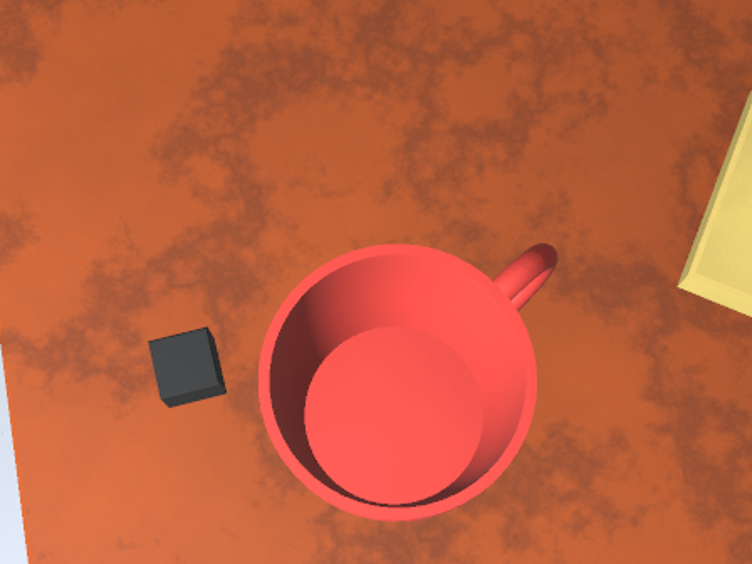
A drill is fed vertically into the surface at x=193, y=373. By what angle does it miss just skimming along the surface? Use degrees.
roughly 90°
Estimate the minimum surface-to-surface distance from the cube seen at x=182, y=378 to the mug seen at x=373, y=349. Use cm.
roughly 2.5cm
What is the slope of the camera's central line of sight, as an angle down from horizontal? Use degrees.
roughly 75°
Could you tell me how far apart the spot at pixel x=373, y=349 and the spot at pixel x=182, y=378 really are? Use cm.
roughly 7.6cm
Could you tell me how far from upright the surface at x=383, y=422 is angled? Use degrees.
roughly 90°
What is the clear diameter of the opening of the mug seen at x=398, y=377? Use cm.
roughly 8.4cm
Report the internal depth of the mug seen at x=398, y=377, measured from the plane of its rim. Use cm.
roughly 8.0cm
